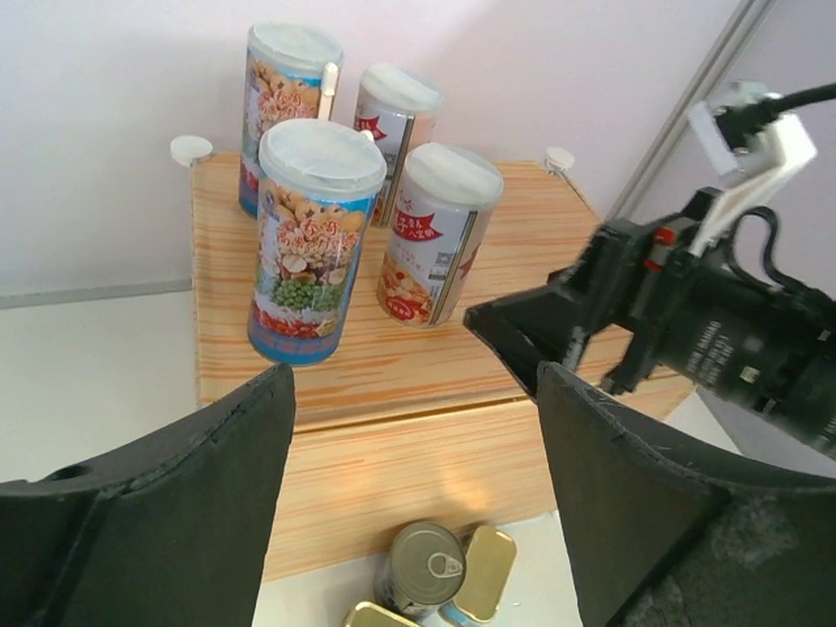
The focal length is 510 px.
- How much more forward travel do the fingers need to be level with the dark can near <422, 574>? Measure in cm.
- 3 centimetres.
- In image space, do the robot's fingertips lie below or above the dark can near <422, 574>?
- Above.
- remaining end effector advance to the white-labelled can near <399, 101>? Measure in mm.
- 287 millimetres.
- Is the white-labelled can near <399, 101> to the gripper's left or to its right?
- Left.
